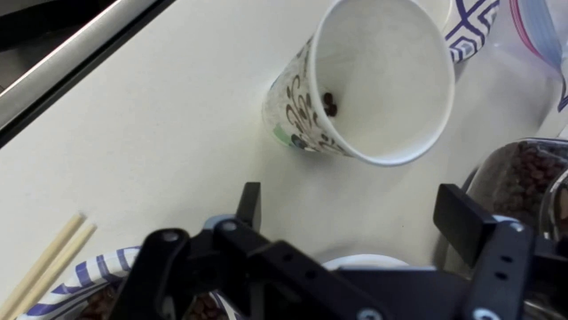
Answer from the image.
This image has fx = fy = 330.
the patterned paper cup at column 293, row 111 distance from pixel column 363, row 120 = 8 centimeters
viewer distance to the patterned paper cup at column 293, row 111 = 18 centimeters
depth reading for pixel column 211, row 153 = 24 centimeters
distant one of pixel column 514, row 161, pixel column 121, row 112 = Pixel column 514, row 161
pixel column 363, row 120 camera depth = 24 centimeters
